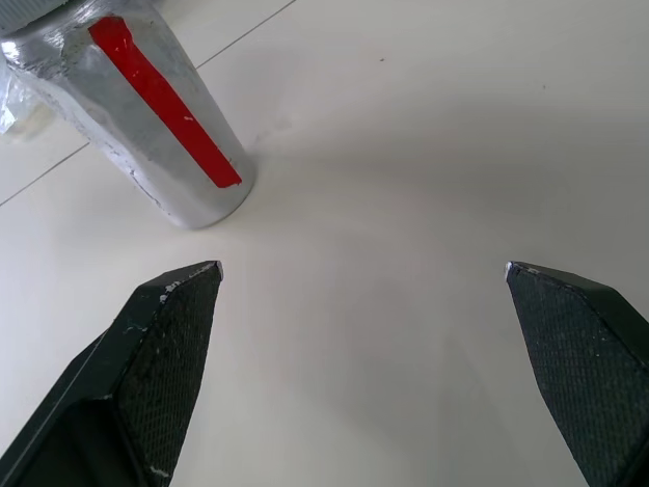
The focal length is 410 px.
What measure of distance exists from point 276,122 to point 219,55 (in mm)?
88

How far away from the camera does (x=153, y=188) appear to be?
169mm

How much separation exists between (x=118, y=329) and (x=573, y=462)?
0.097m

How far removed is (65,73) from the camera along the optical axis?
13.3cm

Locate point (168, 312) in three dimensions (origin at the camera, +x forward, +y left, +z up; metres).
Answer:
(0.071, 0.027, -0.012)

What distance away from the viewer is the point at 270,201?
0.185 meters

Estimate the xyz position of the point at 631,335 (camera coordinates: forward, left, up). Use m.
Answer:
(0.064, -0.048, -0.015)

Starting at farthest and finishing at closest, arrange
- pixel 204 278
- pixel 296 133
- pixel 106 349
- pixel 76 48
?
pixel 296 133, pixel 76 48, pixel 204 278, pixel 106 349

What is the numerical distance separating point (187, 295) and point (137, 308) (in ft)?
0.040

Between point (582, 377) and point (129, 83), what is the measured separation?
0.154m

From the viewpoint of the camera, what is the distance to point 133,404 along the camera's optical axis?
0.059 meters

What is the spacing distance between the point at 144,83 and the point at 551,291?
5.58 inches

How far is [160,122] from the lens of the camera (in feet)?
0.502

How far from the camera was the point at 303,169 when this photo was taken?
0.189 metres

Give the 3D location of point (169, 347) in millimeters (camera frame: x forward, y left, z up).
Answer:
(70, 27, -18)

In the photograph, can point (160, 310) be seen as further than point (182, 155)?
No

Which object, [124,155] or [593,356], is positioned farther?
[124,155]

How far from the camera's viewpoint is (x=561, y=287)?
0.080 m

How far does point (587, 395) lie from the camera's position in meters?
0.070

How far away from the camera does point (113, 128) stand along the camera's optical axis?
0.488 feet

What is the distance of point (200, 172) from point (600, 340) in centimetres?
15.0

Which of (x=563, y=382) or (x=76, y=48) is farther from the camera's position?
(x=76, y=48)

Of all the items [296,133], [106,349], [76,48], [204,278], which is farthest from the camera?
[296,133]
